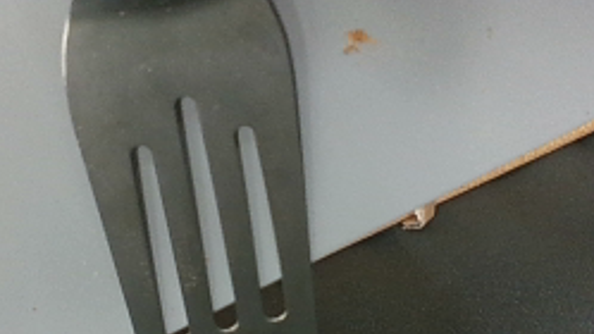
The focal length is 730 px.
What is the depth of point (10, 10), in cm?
12.7
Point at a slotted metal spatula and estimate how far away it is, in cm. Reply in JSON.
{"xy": [153, 51], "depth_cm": 13.1}
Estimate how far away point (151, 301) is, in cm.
16.1
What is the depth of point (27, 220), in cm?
14.8
